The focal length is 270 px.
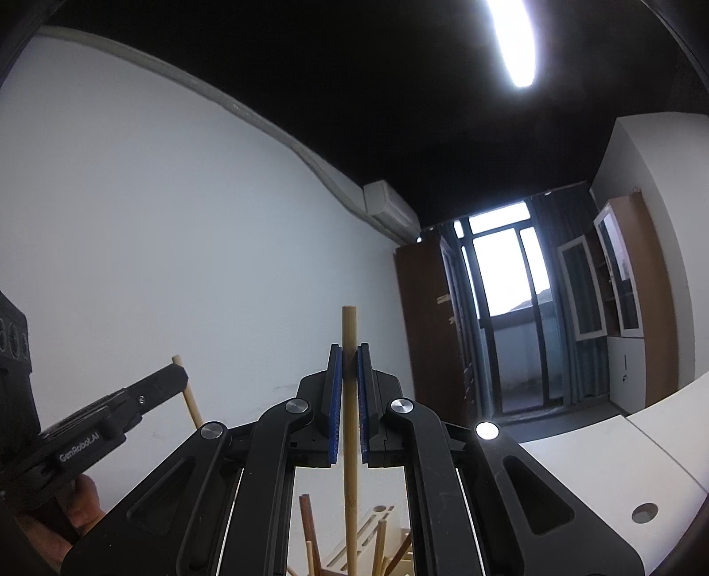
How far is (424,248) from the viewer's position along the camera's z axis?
230.2 cm

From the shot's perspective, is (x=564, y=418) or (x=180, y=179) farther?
(x=564, y=418)

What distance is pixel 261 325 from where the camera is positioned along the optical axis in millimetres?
1037

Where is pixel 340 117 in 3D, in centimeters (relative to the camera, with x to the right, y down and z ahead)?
(-9.6, -115.5, 155.7)

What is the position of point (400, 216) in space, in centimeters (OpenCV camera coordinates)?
(42.0, -67.1, 239.2)

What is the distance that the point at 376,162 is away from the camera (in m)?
2.11

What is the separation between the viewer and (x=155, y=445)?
1.756 feet

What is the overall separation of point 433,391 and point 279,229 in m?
1.76

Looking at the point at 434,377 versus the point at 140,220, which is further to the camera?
the point at 434,377

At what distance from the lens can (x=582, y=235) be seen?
2.03 m

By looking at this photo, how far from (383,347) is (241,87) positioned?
6.231 ft

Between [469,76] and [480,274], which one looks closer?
[469,76]

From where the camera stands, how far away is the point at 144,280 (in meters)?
0.65

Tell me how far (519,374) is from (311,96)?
3.34 meters

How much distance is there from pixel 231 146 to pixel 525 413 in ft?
11.62

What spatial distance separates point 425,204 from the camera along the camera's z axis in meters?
2.84

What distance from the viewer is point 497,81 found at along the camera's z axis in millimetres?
1240
